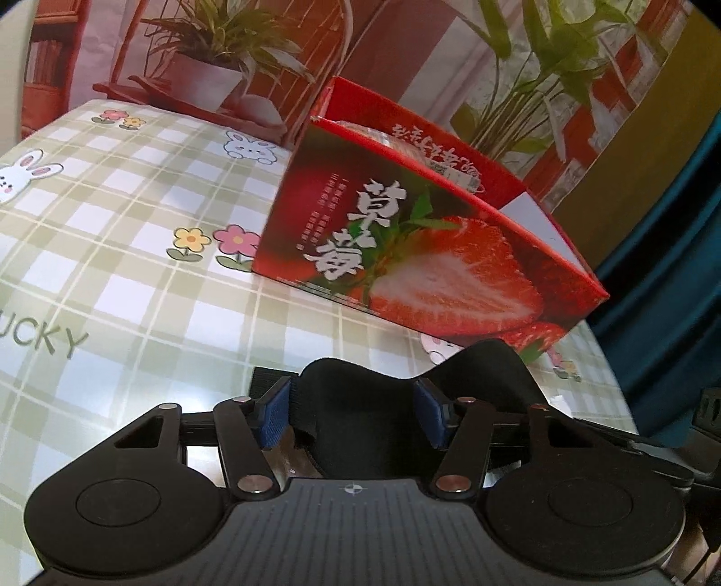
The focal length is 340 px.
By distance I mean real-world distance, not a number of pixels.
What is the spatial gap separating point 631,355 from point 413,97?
66.1cm

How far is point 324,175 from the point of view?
192 mm

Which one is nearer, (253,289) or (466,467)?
(466,467)

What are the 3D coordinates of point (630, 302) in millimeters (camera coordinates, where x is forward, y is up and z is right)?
(619, 1, 680)

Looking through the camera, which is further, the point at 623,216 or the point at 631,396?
the point at 623,216

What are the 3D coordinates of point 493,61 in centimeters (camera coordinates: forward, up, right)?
(40.6, 39.2, 22.6)

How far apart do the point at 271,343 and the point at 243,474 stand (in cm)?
15.6

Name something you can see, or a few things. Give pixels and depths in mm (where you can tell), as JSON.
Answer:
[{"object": "green checked cloth", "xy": [135, 279], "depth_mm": 190}, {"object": "red strawberry-print box", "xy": [433, 251], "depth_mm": 229}, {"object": "chair", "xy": [154, 91], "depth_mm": 440}, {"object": "black soft eye mask", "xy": [373, 406]}]

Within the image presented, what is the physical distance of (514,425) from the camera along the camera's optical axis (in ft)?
0.290

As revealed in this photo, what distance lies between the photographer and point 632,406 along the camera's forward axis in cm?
47.0

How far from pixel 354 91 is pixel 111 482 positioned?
40.1 centimetres

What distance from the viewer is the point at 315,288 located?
25.8 centimetres

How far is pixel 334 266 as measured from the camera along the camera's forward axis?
24.2cm

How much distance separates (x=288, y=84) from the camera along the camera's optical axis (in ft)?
1.499

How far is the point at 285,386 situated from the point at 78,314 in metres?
0.145

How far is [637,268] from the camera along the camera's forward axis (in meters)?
0.607

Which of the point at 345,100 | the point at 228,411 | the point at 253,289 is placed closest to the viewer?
the point at 228,411

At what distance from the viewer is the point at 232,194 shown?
0.300 metres
